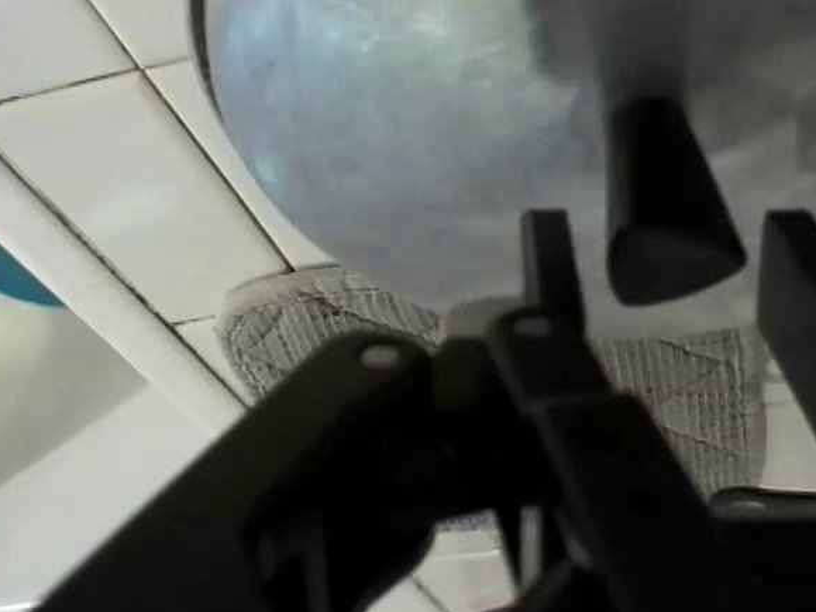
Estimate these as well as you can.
Which side should I shove the black knob from, right or left, so it slides out of the frame across the closer side edge?
A. left
B. right
=> A. left
Drag the black knob horizontally toward the nearest side edge of the frame. Which of its sides is at the front, left or right?
A. right
B. left
=> A. right
